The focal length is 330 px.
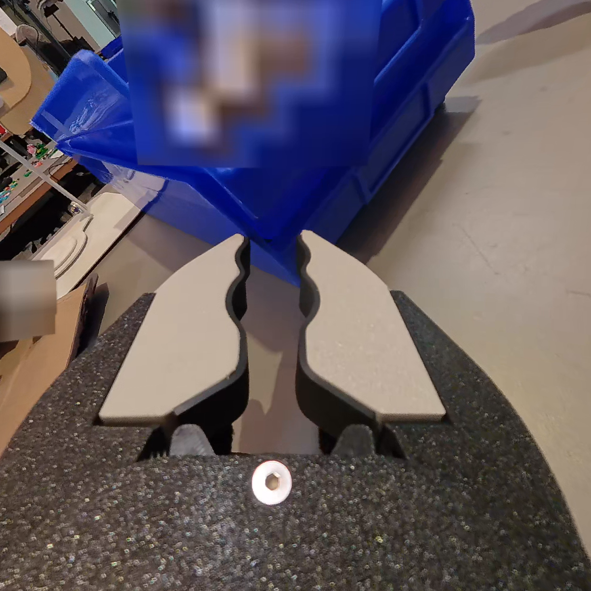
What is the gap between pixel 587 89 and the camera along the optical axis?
192 mm

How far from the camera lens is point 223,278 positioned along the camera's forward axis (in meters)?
0.099

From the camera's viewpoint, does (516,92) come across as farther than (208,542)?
Yes

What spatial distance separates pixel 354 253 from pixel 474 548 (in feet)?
0.539

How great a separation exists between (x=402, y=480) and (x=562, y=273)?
0.142 metres

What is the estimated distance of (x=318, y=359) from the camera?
76 mm

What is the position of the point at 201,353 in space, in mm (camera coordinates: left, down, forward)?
(22, 13, 76)

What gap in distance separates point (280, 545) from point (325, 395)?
0.029 m

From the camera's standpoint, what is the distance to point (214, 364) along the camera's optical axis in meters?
0.074

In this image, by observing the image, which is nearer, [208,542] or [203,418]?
[208,542]

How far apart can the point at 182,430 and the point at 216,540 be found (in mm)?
19

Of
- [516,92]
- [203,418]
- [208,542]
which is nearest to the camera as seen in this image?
[208,542]

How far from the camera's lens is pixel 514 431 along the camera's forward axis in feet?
0.218

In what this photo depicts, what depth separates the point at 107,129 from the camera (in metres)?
0.162

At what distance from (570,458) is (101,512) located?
0.454 ft

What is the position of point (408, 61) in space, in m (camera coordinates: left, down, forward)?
(-0.058, -0.123, 0.162)

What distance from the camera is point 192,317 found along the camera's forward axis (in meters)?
0.085

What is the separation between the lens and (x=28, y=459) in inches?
2.23

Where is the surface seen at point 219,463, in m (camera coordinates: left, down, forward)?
(0.013, 0.026, 0.055)

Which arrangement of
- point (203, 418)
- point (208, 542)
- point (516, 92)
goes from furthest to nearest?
point (516, 92) > point (203, 418) > point (208, 542)

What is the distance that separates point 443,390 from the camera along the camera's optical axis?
2.84 inches

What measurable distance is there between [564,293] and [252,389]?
150 mm
